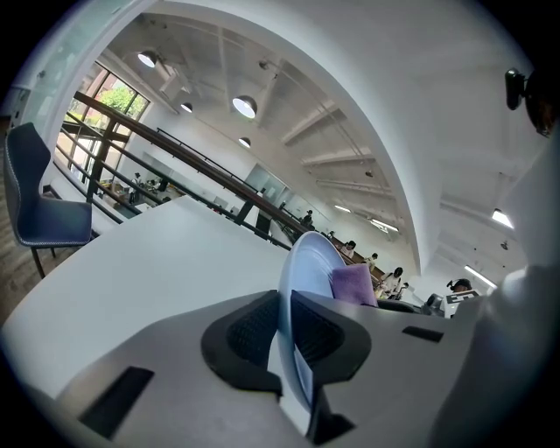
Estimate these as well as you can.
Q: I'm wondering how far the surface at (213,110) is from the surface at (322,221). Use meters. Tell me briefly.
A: Straight-line distance, the surface at (322,221) to the surface at (213,110): 7.4 meters.
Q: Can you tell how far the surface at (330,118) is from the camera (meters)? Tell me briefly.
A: In this image, the depth of the surface at (330,118) is roughly 2.9 meters.
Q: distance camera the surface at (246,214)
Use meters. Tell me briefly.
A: Relative to the camera, the surface at (246,214) sits at a depth of 1.0 meters.
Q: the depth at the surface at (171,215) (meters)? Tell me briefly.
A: The surface at (171,215) sits 0.4 meters from the camera.
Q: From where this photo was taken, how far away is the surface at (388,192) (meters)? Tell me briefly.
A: The surface at (388,192) is at a depth of 3.6 meters.
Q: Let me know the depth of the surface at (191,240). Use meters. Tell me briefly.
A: Relative to the camera, the surface at (191,240) sits at a depth of 0.4 meters.
